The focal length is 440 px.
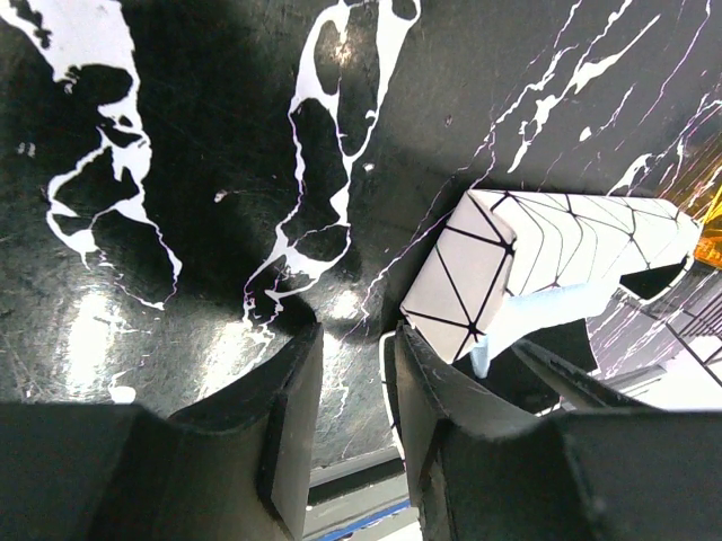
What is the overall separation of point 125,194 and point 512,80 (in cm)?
10.4

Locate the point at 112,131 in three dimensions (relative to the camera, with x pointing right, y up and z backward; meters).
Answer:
(-0.046, 0.026, -0.080)

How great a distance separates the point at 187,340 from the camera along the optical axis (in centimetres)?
12.3

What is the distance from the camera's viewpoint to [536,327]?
0.631 feet

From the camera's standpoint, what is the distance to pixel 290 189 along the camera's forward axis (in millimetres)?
108

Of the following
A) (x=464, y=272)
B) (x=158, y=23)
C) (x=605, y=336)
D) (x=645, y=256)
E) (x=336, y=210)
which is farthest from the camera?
(x=605, y=336)

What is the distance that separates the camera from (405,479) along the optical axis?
10.0 cm

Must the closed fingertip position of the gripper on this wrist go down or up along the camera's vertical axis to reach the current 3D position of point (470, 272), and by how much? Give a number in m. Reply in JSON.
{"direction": "up", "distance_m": 0.020}

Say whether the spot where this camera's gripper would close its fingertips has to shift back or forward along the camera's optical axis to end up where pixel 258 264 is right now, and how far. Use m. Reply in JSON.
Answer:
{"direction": "back", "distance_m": 0.031}

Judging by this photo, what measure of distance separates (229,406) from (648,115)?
18.7 centimetres

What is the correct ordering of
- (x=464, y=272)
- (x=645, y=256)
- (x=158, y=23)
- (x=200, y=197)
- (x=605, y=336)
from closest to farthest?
(x=158, y=23) → (x=200, y=197) → (x=464, y=272) → (x=645, y=256) → (x=605, y=336)

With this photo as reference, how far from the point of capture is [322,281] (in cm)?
13.6

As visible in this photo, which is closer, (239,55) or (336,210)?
(239,55)

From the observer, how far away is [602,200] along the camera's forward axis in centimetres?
18.2

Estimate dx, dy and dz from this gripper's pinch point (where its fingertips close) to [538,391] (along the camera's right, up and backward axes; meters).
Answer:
(0.082, -0.034, -0.050)

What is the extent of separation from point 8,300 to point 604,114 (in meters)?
0.184

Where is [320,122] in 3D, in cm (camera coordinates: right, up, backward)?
(-1.0, 3.5, -10.1)

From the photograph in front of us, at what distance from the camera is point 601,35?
0.129 meters

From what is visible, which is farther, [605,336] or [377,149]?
[605,336]

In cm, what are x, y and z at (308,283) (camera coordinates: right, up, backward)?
(-1.6, -0.3, -13.3)

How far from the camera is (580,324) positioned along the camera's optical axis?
0.738 feet

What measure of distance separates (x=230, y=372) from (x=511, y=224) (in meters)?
0.099

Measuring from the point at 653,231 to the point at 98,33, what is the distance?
0.197 meters

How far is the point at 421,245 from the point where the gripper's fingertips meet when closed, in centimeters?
3.7

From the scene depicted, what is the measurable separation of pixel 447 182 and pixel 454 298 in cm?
3.8

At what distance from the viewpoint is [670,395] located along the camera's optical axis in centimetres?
73.0
